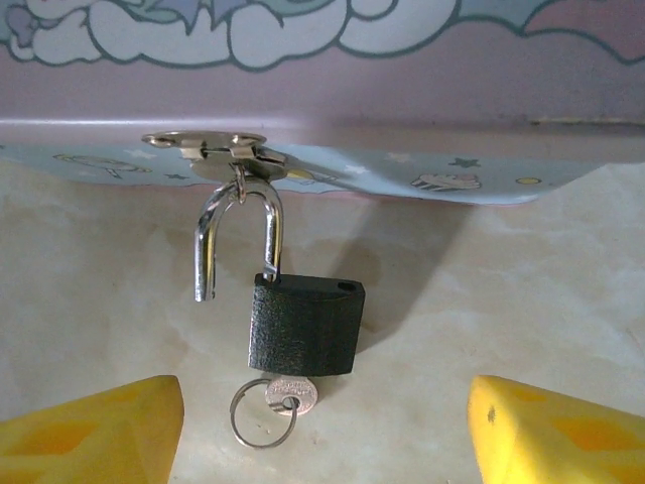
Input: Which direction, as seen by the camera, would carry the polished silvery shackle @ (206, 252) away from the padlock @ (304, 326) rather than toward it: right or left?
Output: Left.
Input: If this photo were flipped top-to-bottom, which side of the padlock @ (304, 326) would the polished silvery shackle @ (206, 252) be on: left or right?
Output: Left.
